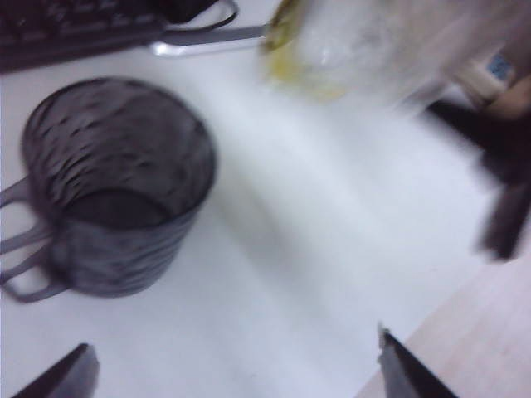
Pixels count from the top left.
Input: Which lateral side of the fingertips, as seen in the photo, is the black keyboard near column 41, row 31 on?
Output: Left
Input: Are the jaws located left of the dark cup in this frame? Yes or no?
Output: No
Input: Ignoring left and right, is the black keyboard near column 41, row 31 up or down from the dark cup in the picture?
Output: Up
